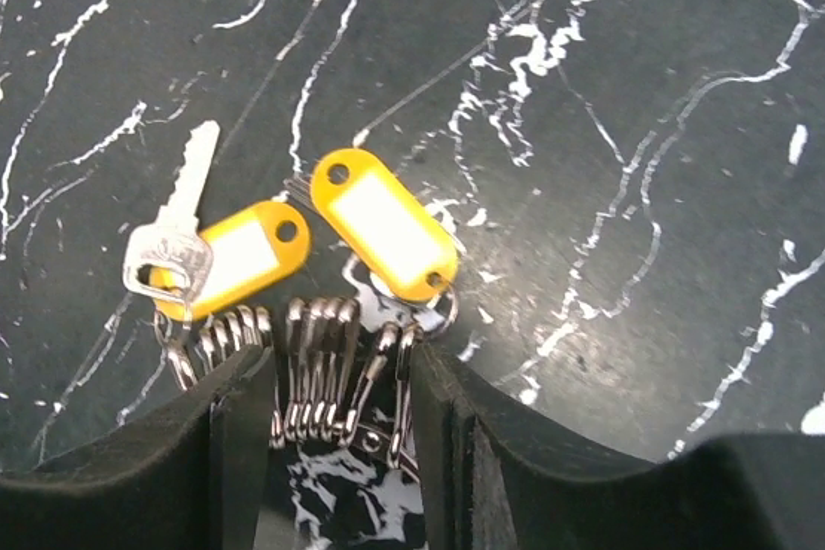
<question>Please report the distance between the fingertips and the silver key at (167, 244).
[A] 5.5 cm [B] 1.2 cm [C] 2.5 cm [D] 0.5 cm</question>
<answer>[A]</answer>
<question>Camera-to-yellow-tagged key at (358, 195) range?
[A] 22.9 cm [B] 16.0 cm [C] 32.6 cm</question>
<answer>[B]</answer>
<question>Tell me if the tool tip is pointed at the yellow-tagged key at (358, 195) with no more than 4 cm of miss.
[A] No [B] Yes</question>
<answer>[B]</answer>
